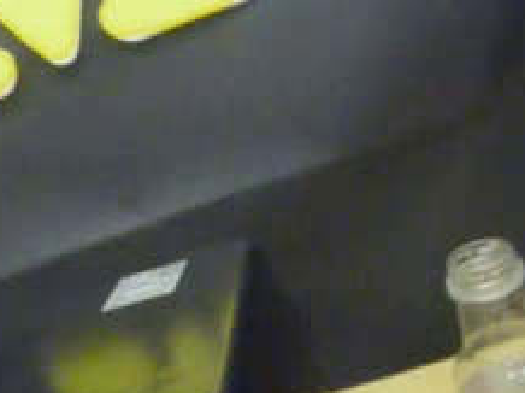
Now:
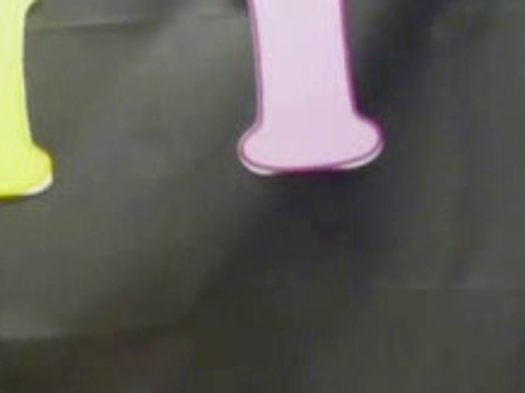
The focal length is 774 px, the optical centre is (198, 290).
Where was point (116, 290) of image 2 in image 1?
[393, 97]
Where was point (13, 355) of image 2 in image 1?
[285, 197]
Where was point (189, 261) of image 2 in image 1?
[467, 42]
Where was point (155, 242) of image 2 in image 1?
[420, 27]
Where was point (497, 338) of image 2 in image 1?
out of view
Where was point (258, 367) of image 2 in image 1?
out of view
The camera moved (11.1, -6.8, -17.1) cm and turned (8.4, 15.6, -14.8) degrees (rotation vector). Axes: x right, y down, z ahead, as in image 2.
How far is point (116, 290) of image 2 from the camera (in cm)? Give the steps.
In image 1: (393, 97)
Lens distortion: too large to triangulate
Depth by eye: about 86.0 cm
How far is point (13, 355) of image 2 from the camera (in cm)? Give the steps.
In image 1: (285, 197)
Lens distortion: too large to triangulate
Depth by eye: about 86.6 cm
